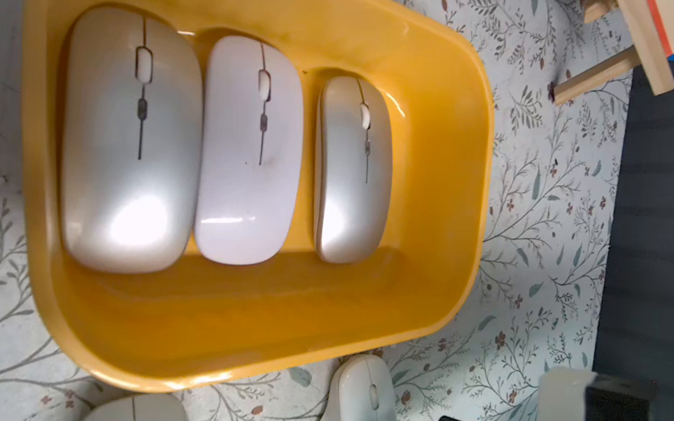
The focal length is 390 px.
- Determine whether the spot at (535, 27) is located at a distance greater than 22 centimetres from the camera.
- yep
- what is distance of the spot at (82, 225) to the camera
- about 15.2 centimetres
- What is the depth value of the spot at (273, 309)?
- about 21.3 centimetres
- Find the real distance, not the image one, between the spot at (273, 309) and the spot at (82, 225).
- about 10.4 centimetres
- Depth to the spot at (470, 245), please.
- about 25.7 centimetres
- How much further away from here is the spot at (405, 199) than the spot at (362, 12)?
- about 9.8 centimetres
